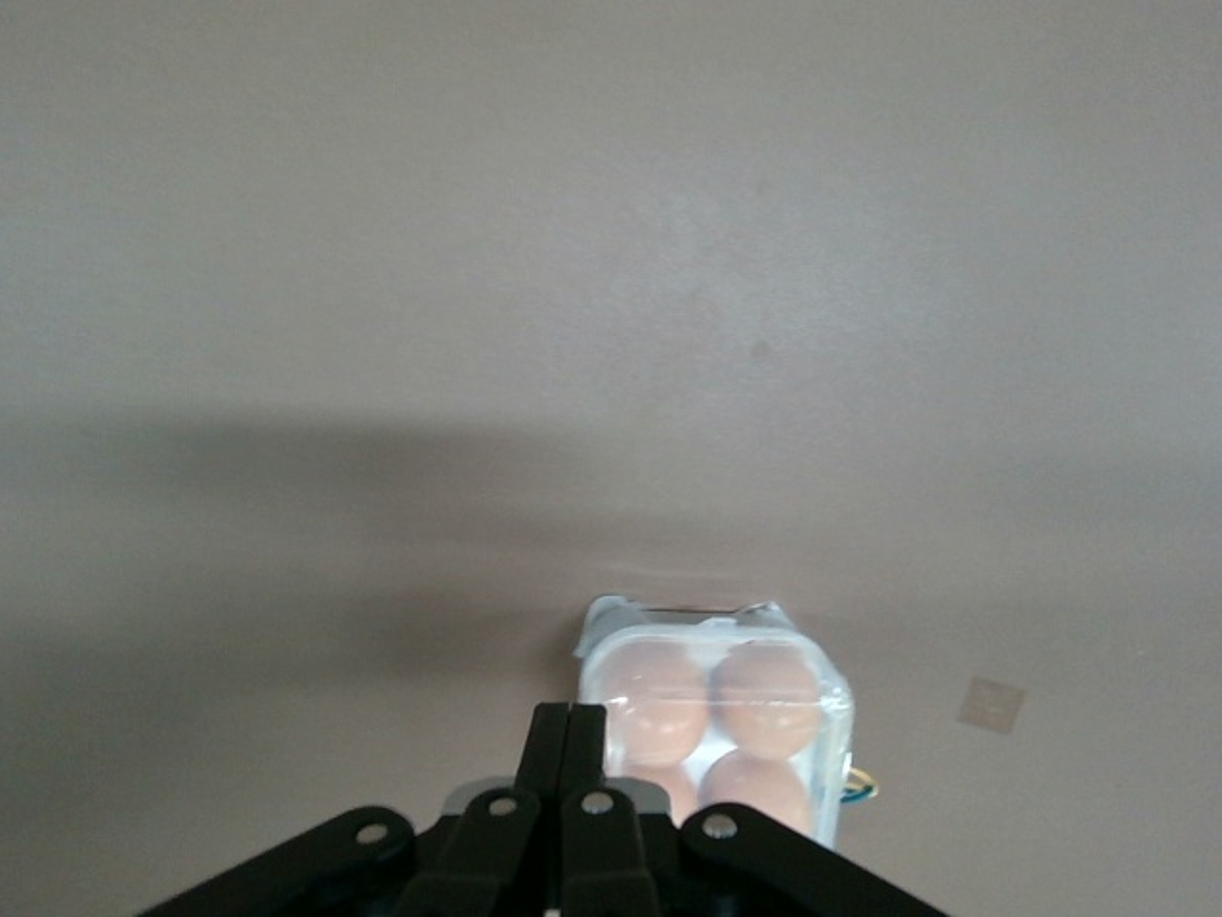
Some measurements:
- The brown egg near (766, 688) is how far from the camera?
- 272 millimetres
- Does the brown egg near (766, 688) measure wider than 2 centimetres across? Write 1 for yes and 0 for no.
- 1
